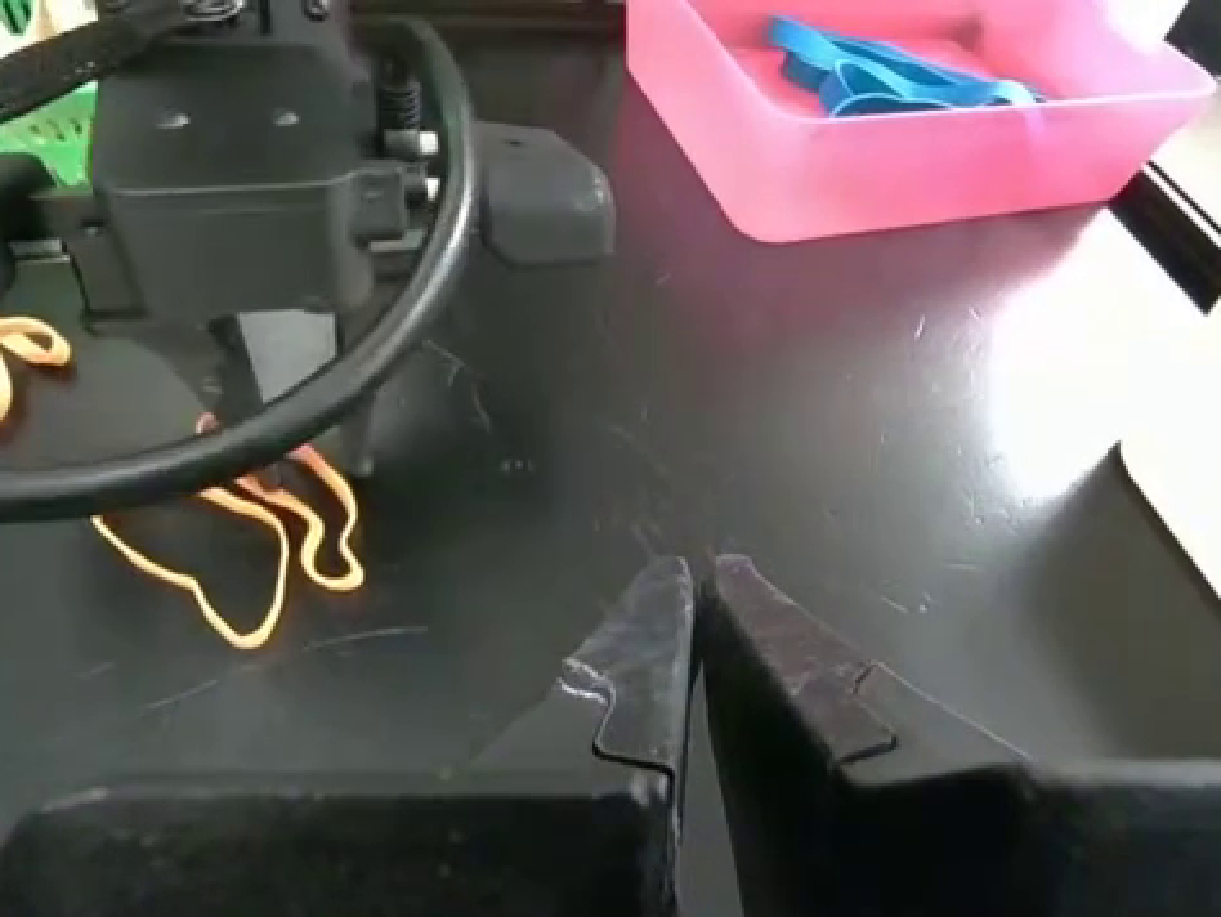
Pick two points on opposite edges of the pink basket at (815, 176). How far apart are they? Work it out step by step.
Real size ~ 25.6 cm
Edges: (663, 121), (1188, 121)
Apparent size = 1188 - 663 = 525 px
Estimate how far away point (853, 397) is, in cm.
33.2
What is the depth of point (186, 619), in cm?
23.8
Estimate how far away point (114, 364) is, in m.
0.288
